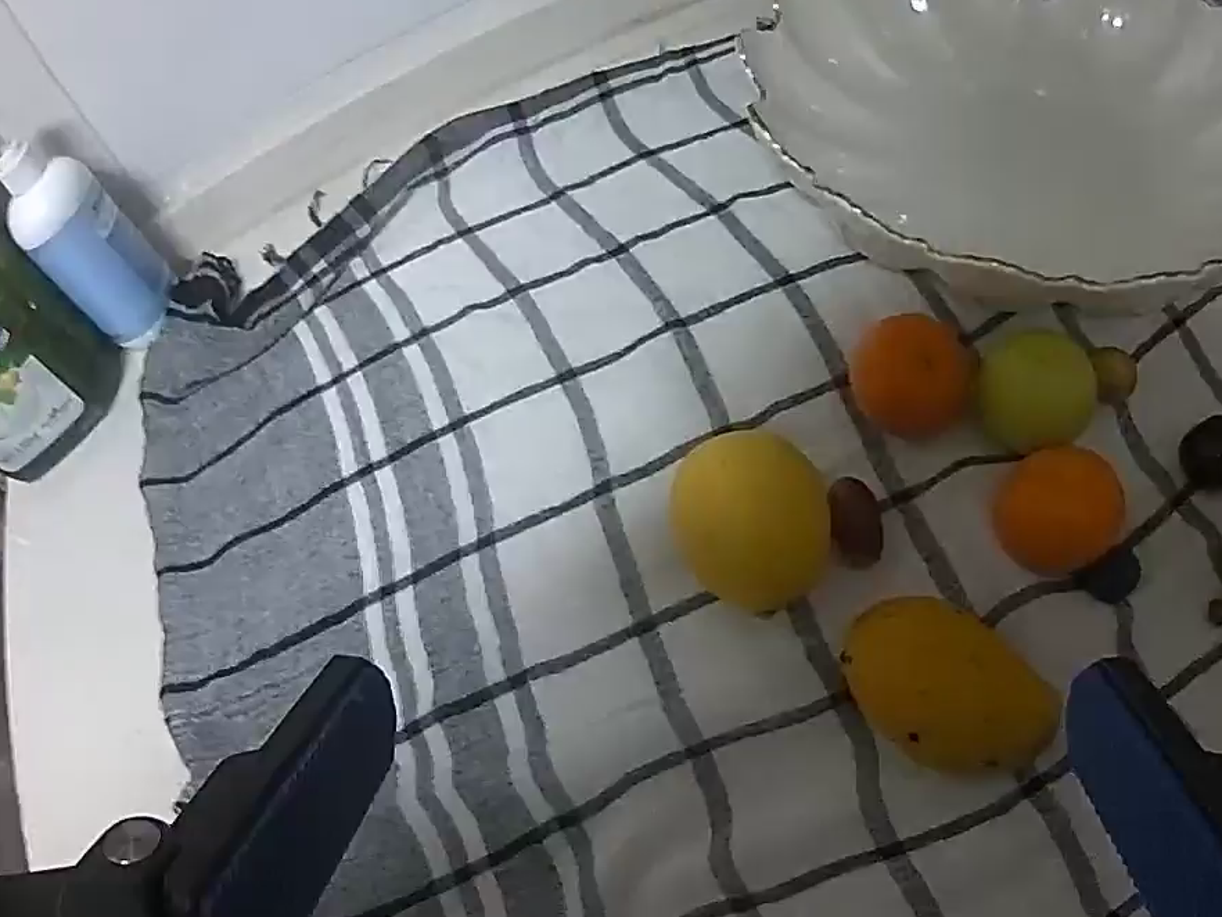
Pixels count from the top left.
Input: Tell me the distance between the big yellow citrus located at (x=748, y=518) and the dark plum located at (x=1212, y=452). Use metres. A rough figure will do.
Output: 0.18 metres
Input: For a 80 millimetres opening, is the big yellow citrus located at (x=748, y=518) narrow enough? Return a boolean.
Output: true
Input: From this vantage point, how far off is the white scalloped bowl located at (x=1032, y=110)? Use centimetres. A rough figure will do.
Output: 42 centimetres
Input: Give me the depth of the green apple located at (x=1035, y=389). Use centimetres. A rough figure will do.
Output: 30 centimetres
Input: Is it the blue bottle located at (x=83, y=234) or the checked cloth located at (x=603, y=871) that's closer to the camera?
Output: the checked cloth
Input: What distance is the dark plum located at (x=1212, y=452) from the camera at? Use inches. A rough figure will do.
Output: 12 inches
